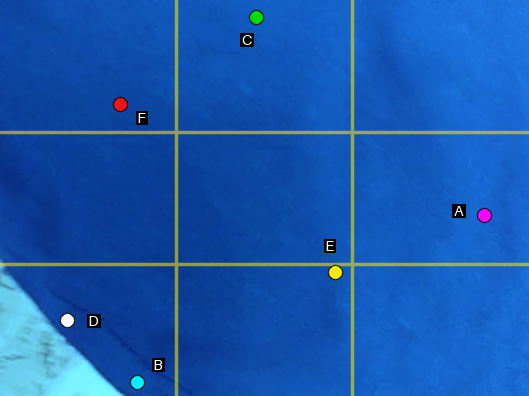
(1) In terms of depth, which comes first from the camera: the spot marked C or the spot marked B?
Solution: The spot marked C
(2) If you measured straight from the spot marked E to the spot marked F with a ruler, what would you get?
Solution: 3 inches
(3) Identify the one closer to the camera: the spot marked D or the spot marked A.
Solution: The spot marked A
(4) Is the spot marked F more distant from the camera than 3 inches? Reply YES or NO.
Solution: YES
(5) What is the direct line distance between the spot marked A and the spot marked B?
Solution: 5 inches
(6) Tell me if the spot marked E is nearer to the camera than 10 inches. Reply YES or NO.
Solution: YES
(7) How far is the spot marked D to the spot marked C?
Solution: 4 inches
